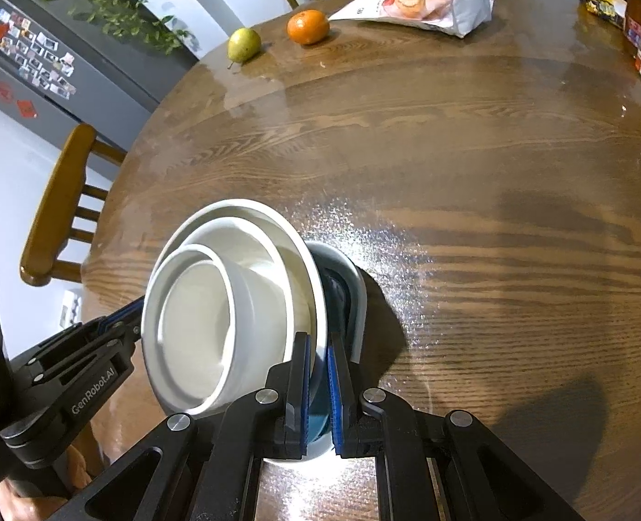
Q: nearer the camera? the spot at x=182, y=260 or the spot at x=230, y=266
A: the spot at x=230, y=266
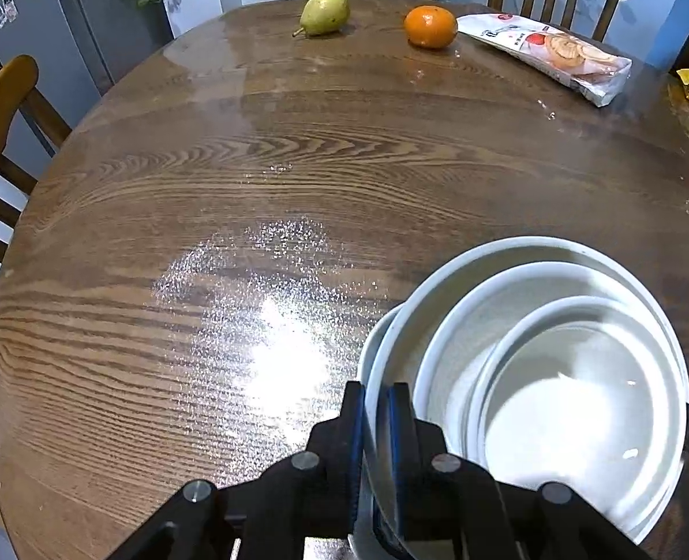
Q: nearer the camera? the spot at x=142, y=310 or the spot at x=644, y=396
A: the spot at x=644, y=396
